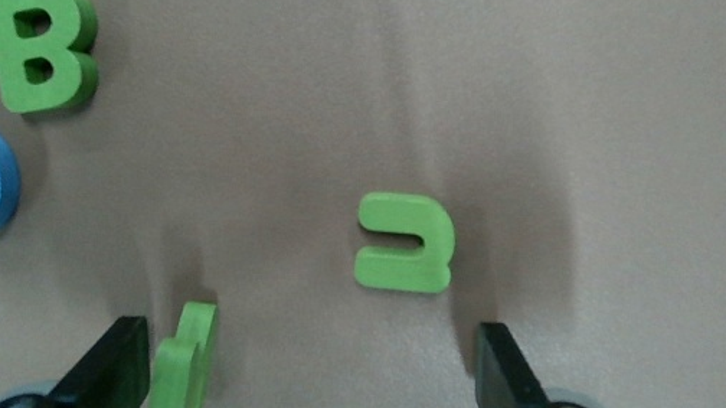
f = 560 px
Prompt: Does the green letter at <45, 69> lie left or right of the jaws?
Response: Left

